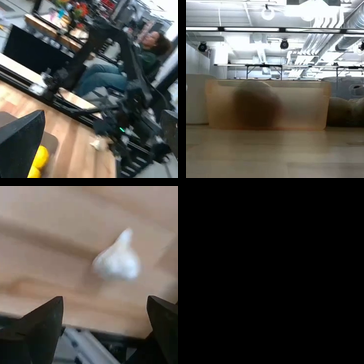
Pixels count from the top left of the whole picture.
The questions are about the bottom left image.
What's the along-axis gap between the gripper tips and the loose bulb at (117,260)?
The remaining forward travel before the fingers are even with the loose bulb at (117,260) is 1.5 centimetres.
